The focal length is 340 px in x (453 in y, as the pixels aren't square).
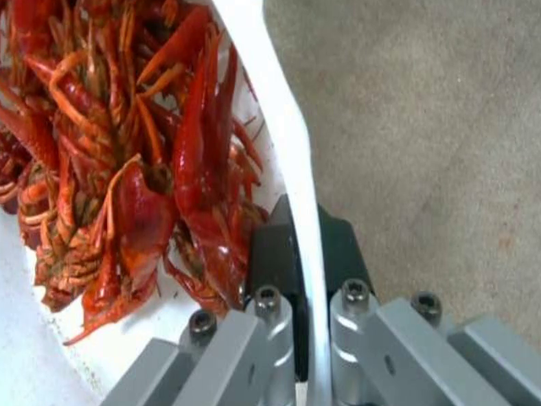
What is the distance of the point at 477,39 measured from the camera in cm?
60.2

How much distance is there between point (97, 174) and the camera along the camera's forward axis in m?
0.131

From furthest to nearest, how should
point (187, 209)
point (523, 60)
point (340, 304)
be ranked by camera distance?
point (523, 60) > point (187, 209) > point (340, 304)

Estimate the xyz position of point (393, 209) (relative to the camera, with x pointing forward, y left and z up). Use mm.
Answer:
(656, -240, -9)

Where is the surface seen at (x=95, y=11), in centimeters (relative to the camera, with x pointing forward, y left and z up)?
(12.9, 6.9, 5.7)

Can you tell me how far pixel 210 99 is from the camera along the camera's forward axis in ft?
0.425

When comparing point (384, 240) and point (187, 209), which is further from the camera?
point (384, 240)

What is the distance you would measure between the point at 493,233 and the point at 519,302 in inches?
4.16

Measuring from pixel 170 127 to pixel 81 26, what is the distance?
4.5 centimetres

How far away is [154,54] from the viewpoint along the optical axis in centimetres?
13.1

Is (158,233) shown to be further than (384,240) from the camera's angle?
No

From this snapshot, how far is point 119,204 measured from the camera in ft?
0.432

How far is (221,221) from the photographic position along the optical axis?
133mm

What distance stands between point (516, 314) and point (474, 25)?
40.4 cm

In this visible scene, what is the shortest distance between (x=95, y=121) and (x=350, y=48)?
2.022 ft

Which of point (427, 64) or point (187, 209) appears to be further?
point (427, 64)

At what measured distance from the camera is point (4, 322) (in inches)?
7.07

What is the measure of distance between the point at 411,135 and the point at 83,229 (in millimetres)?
620

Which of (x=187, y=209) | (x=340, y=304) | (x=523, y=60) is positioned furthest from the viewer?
(x=523, y=60)

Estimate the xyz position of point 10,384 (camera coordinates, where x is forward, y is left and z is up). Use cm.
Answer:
(17.5, 13.7, -7.2)

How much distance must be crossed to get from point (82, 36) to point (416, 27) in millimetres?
642

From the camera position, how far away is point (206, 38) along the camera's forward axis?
13.3 cm

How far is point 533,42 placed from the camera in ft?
1.903
